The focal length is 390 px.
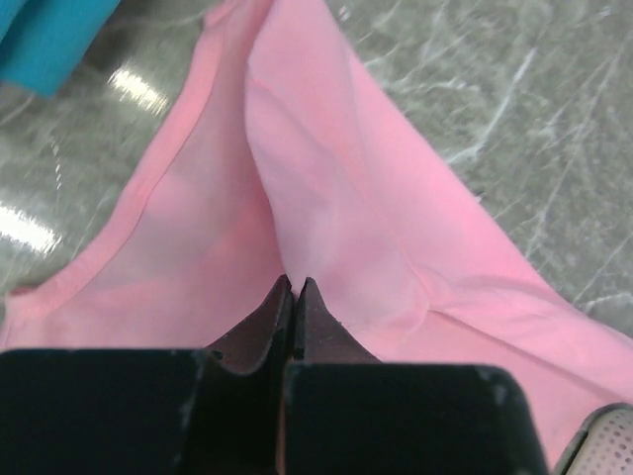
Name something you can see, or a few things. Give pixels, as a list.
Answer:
- pinched cloth (316, 198)

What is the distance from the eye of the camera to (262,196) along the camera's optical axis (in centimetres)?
23.8

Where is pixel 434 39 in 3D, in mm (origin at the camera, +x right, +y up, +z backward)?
(82, 138, -265)

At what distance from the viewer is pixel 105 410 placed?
3.1 centimetres

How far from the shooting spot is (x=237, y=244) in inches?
9.42

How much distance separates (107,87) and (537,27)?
12.34 inches

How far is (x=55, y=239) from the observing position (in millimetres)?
198

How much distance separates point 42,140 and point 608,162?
47.0 centimetres

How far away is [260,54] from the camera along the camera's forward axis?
0.21 m

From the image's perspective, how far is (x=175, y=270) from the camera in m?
0.23

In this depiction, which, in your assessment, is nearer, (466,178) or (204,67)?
(204,67)

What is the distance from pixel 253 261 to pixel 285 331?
154 millimetres

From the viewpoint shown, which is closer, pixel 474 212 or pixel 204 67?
pixel 204 67

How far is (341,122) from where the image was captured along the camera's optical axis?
9.46 inches

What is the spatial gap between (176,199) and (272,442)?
6.98 inches

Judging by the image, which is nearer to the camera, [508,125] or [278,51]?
[278,51]

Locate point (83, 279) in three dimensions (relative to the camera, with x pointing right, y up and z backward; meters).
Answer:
(-0.125, -0.021, -0.207)

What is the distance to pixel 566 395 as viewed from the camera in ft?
1.45
